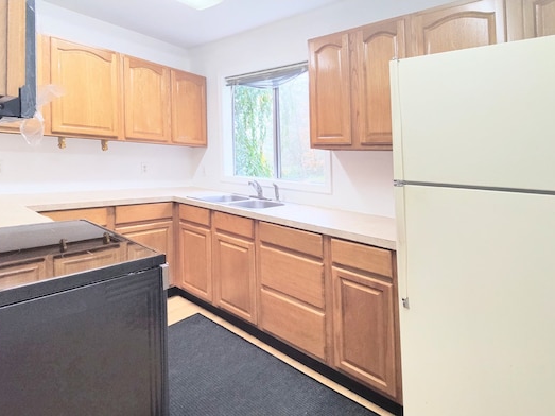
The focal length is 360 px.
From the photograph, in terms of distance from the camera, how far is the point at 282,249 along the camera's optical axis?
7.22 feet

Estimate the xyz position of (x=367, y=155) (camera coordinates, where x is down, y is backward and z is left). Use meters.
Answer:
(-0.35, -2.43, -0.59)

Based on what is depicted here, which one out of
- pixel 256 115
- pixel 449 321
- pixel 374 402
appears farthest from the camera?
pixel 256 115

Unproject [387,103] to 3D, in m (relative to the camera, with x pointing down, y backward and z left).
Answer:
(-0.54, -1.92, -0.57)

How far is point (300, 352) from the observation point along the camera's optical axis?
7.19ft

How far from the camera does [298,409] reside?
1798mm

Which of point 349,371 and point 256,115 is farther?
point 256,115

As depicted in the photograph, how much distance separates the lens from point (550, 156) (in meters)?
1.13

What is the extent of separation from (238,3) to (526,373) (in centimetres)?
270

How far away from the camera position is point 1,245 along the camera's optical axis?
40.8 inches

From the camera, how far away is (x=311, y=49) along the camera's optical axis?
7.44 feet

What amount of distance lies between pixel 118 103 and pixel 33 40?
2.48 metres

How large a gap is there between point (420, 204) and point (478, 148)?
0.89 feet

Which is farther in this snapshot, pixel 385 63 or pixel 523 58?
pixel 385 63

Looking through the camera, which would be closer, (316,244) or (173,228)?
(316,244)

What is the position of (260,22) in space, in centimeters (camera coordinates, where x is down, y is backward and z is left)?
(-153, -298, 14)

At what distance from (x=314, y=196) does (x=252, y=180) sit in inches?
27.6

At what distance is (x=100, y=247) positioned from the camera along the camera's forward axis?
1035 mm

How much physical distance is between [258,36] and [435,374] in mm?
2816

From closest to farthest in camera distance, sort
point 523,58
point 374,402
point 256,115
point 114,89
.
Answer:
point 523,58 → point 374,402 → point 114,89 → point 256,115

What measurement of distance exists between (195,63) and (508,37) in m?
2.90

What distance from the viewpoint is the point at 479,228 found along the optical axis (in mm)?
1274

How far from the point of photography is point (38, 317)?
730mm
